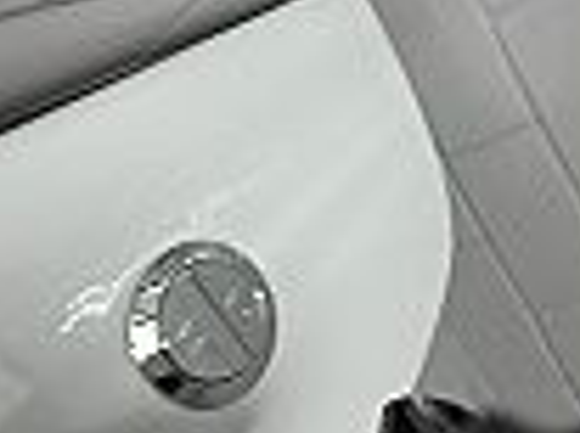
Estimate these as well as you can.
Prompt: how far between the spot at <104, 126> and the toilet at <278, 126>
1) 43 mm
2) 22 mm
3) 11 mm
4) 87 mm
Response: 4) 87 mm

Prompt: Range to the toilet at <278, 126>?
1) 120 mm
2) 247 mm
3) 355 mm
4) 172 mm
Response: 2) 247 mm

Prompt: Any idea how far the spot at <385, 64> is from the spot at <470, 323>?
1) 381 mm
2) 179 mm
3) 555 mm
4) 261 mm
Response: 4) 261 mm

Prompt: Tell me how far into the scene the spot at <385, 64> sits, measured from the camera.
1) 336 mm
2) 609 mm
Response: 1) 336 mm

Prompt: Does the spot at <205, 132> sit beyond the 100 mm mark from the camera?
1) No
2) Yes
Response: 2) Yes

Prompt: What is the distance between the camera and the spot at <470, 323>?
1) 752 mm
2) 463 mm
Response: 2) 463 mm

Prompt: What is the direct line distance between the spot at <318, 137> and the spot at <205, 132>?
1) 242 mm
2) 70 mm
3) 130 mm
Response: 2) 70 mm

